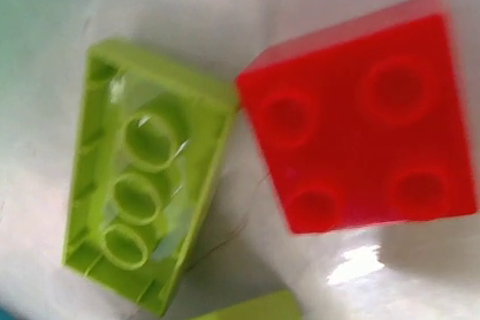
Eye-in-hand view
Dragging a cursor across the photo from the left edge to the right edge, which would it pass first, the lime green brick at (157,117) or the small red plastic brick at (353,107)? The lime green brick
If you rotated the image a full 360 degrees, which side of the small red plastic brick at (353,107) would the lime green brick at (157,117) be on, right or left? Left
